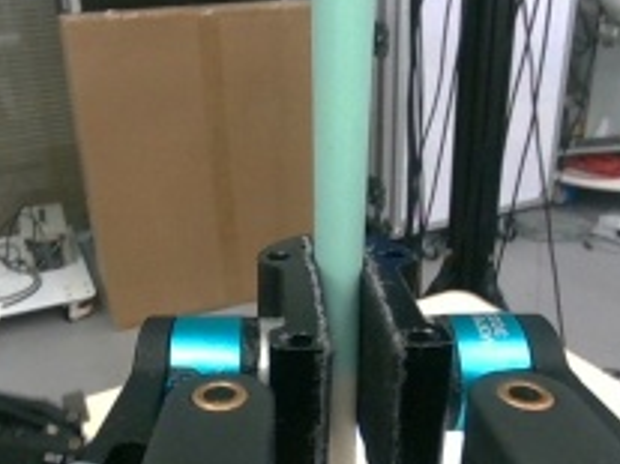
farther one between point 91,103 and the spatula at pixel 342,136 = Point 91,103
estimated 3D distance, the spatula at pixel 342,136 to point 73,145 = 2.54 m
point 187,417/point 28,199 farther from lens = Point 28,199
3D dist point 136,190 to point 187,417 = 1.87 m
